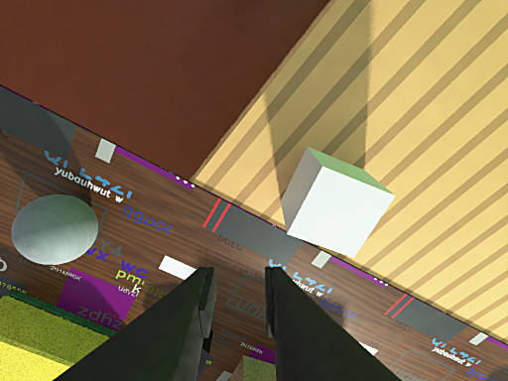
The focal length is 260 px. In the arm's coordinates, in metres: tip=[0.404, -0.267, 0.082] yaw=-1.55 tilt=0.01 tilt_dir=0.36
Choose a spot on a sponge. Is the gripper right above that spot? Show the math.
Sponge: pixel (43, 338)
Spot straight below the gripper: (246, 197)
Error right in the picture: about -0.151 m
Error up in the picture: about -0.099 m
Picture right, in the arm's axes = (cos(yaw), sin(yaw)) = (cos(-1.55), sin(-1.55)) = (0.021, -1.000)
Picture up, in the arm's axes = (-sin(yaw), cos(yaw)) = (1.000, 0.021)
Move = error right * picture right + error up * picture up = -0.151 * (0.021, -1.000) + (-0.099) * (1.000, 0.021) = (-0.102, 0.149) m
New position = tip + move = (0.404, -0.267) + (-0.102, 0.149) = (0.302, -0.118) m
Distance to move = sqrt((-0.102)^2 + 0.149^2) = 0.181 m
Lined up (within 0.02 m)? 0.181 >= 0.02, so no
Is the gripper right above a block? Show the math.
Block: pixel (332, 202)
Spot straight below the gripper: (246, 197)
Error right in the picture: about 0.046 m
Error up in the picture: about 0.015 m
Picture right, in the arm's axes = (cos(yaw), sin(yaw)) = (cos(-1.55), sin(-1.55)) = (0.021, -1.000)
Picture up, in the arm's axes = (-sin(yaw), cos(yaw)) = (1.000, 0.021)
Move = error right * picture right + error up * picture up = 0.046 * (0.021, -1.000) + 0.015 * (1.000, 0.021) = (0.016, -0.046) m
New position = tip + move = (0.404, -0.267) + (0.016, -0.046) = (0.420, -0.313) m
Distance to move = sqrt(0.016^2 + (-0.046)^2) = 0.049 m
Lined up (within 0.02 m)? 0.049 >= 0.02, so no
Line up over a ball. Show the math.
Ball: pixel (55, 229)
Spot straight below the gripper: (246, 197)
Error right in the picture: about -0.105 m
Error up in the picture: about 0.000 m
Picture right, in the arm's axes = (cos(yaw), sin(yaw)) = (cos(-1.55), sin(-1.55)) = (0.021, -1.000)
Picture up, in the arm's axes = (-sin(yaw), cos(yaw)) = (1.000, 0.021)
Move = error right * picture right + error up * picture up = -0.105 * (0.021, -1.000) + 0.000 * (1.000, 0.021) = (-0.002, 0.105) m
New position = tip + move = (0.404, -0.267) + (-0.002, 0.105) = (0.402, -0.162) m
Distance to move = sqrt((-0.002)^2 + 0.105^2) = 0.105 m
Lined up already (within 0.02 m)? 0.105 >= 0.02, so no
